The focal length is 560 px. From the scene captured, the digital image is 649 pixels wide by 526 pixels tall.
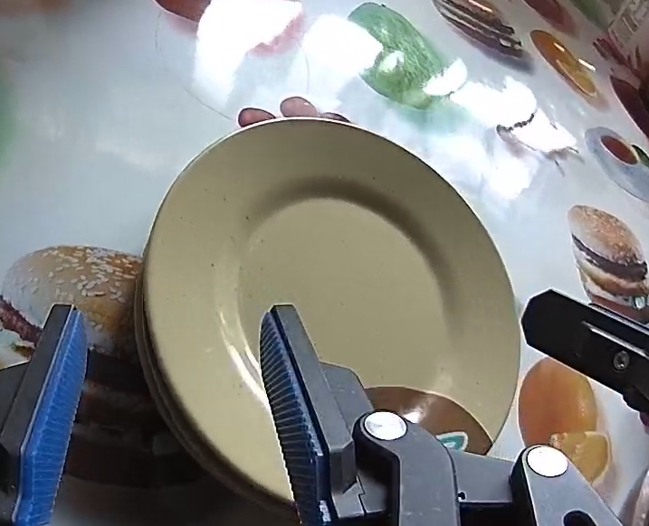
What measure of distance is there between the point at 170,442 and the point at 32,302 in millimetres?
68

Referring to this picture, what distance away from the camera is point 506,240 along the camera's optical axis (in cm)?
29.5

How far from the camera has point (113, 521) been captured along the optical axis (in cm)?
15.7

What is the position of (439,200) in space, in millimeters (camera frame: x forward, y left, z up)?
(236, -50, 25)

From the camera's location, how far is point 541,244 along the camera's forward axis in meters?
0.309

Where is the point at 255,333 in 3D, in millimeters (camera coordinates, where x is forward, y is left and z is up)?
(181, 22, -23)

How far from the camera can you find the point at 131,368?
18.0 centimetres

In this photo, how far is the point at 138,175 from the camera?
0.211m

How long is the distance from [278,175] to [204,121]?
2.23 inches

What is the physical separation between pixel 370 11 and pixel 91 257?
0.823ft

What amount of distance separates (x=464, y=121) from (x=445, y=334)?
6.34 inches

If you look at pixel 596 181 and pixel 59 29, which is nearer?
pixel 59 29

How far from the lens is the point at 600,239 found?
345mm

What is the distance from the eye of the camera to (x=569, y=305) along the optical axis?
0.166m

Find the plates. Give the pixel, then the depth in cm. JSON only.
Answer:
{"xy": [331, 288], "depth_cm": 20.3}

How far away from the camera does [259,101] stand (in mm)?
258

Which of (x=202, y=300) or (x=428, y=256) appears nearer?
(x=202, y=300)

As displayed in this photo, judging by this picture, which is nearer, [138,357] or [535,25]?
[138,357]
